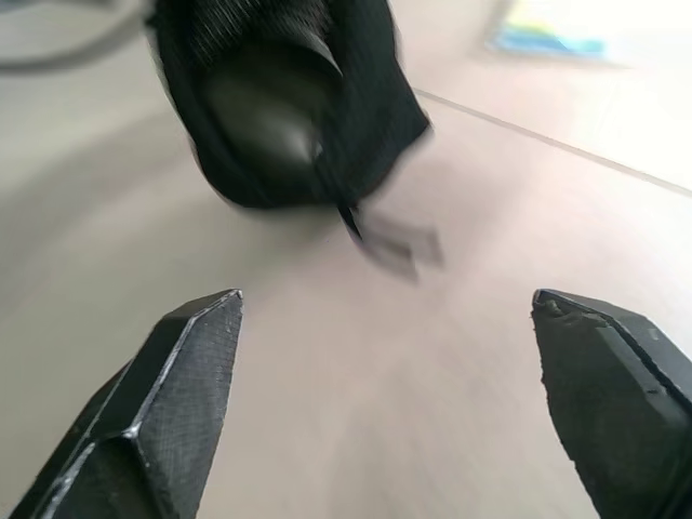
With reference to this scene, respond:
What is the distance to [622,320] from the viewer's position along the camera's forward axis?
0.073 m

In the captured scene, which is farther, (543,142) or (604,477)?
(543,142)

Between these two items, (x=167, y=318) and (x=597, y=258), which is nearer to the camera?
(x=167, y=318)

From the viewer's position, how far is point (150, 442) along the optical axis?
0.059 meters

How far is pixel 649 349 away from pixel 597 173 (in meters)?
0.184

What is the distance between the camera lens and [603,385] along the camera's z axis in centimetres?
7.1

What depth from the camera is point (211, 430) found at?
0.079 meters

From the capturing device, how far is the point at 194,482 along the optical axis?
71mm

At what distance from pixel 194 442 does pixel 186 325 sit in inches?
0.76

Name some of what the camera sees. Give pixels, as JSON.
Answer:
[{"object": "metal cup", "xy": [264, 108]}]

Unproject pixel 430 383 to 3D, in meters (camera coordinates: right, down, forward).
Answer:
(0.032, 0.044, 0.150)

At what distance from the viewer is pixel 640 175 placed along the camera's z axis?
215mm

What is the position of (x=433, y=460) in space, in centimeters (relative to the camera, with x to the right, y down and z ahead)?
(2.9, 6.3, 13.3)

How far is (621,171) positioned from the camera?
21.8 centimetres

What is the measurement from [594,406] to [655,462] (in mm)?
14

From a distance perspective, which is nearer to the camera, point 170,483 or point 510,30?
point 170,483

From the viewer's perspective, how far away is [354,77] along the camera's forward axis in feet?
0.455

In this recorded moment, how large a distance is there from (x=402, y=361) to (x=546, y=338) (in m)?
0.071
